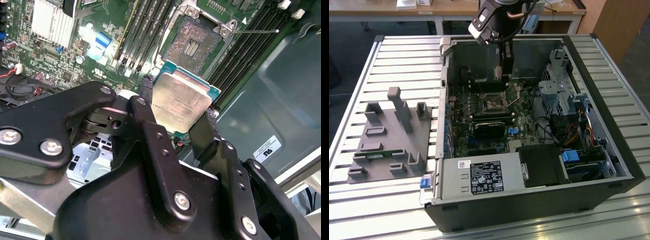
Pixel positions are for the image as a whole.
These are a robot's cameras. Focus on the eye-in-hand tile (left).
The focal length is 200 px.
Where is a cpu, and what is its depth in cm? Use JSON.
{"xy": [177, 100], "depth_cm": 14.2}
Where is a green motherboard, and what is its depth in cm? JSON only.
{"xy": [100, 65], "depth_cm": 26.5}
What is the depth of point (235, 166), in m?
0.097
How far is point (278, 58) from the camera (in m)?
0.237
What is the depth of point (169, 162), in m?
0.075
